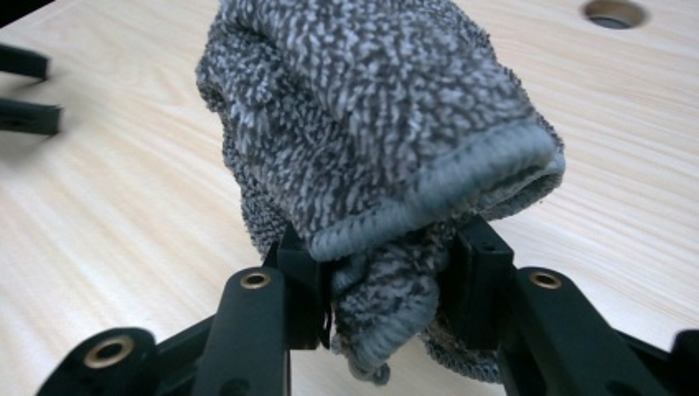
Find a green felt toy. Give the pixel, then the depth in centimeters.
I can't spot any green felt toy.

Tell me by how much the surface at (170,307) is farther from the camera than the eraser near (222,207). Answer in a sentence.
I can't answer that: there isn't an eraser in the photo.

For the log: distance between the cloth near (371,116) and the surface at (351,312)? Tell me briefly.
Somewhere around 4.1 centimeters.

